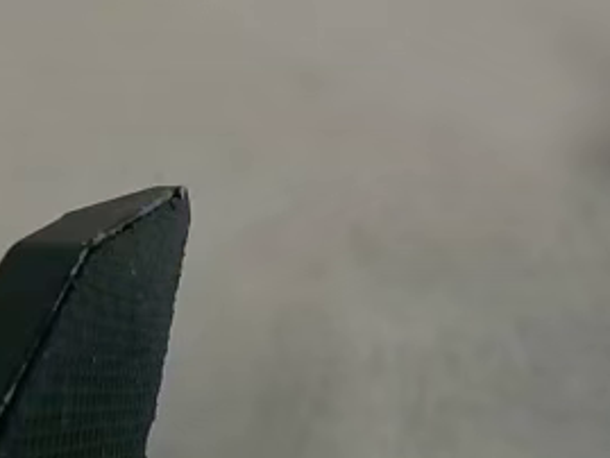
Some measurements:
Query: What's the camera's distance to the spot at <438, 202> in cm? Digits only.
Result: 21.6
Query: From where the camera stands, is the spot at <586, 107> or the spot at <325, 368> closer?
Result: spot at <325, 368>
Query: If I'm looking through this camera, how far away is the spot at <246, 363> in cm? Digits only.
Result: 16.9
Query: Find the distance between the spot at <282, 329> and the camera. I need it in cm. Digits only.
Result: 17.6
